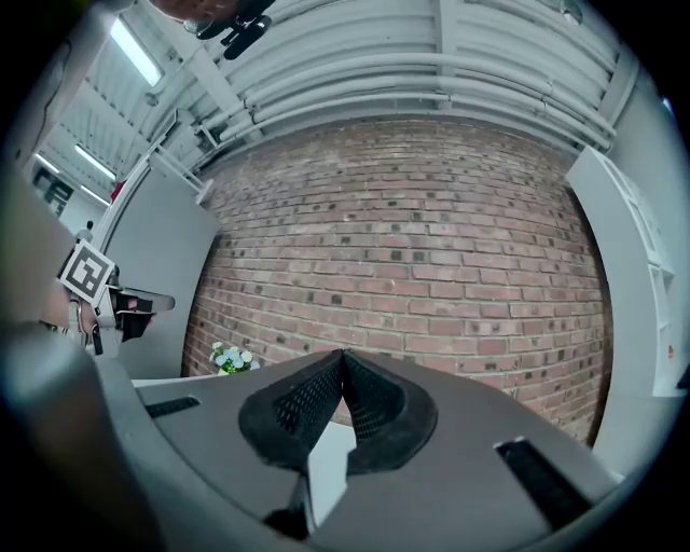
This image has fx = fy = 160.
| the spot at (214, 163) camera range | 155.7 cm |
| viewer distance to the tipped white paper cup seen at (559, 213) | Not found |
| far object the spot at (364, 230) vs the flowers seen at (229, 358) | The spot at (364, 230) |
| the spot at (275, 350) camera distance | 55.9 cm |
